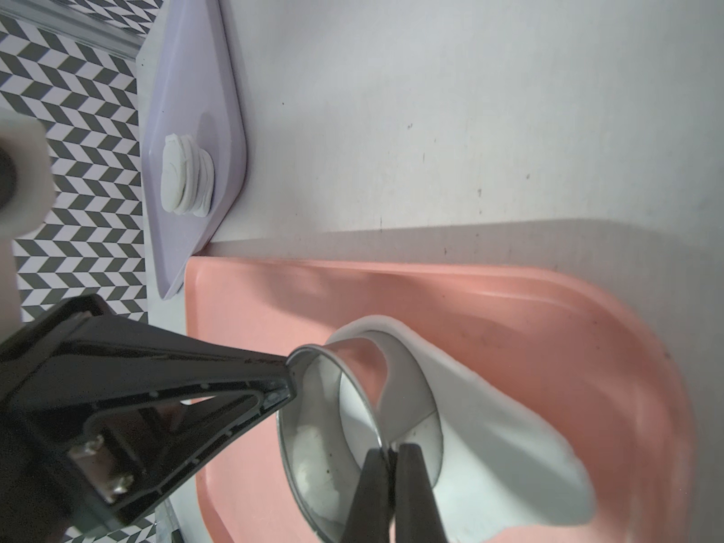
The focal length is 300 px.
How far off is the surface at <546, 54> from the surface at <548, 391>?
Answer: around 9.3 cm
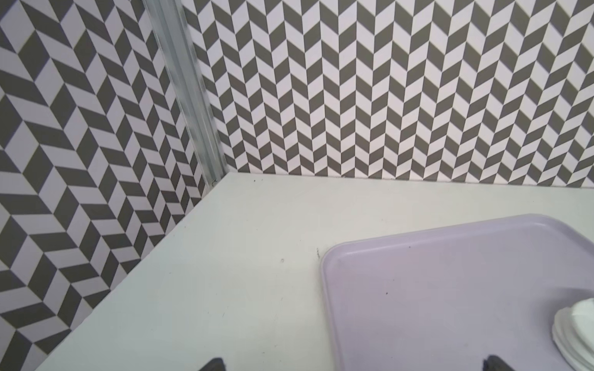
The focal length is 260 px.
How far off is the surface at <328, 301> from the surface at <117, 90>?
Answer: around 37.3 cm
